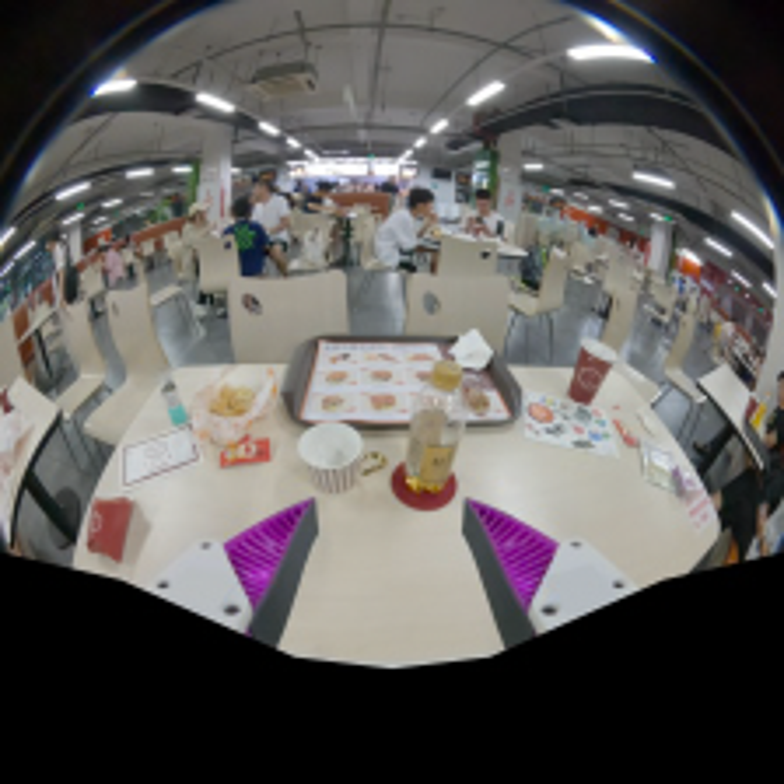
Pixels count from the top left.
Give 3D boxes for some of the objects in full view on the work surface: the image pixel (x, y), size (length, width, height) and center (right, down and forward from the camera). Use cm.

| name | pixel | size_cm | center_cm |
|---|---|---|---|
| striped white mug | [330, 453] | [8.5, 8.1, 5.6] | [-8.0, 8.9, 39.1] |

